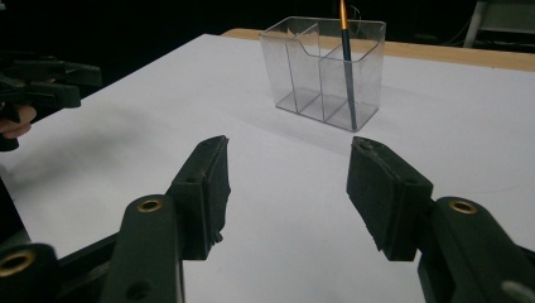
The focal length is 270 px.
How must the organizer located at (307, 66) translate in the camera frame (left/right, up/down, forward/back) to arrive where the pen located at (346, 47) is?
right 1.7 inches / up 0.8 inches / back 0.0 inches

In this gripper camera view, is the organizer located at (307, 66) narrow enough to fit between fingers that open to 4 inches? Write 1 for yes and 0 for no.
0

